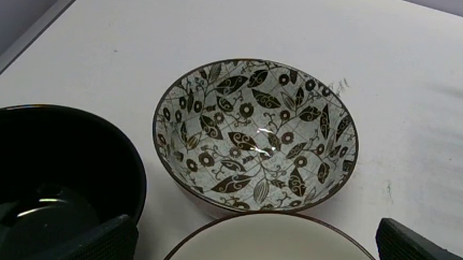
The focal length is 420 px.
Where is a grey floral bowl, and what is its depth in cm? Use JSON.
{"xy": [252, 134], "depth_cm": 29.5}
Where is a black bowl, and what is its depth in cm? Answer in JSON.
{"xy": [28, 177], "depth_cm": 23.5}
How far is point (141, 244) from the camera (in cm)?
24.9
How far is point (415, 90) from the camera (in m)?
0.373
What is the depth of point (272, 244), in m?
0.209
